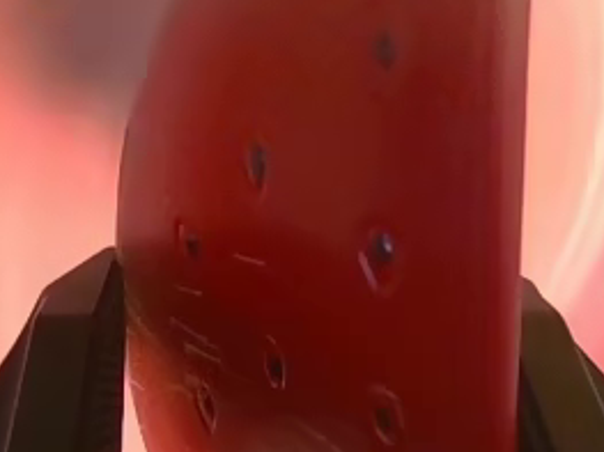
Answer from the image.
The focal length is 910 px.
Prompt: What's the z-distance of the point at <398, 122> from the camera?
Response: 0.08 m

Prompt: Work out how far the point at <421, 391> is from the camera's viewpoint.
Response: 0.09 m

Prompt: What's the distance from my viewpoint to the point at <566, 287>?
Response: 0.23 m

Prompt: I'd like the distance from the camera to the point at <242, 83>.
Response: 0.09 m

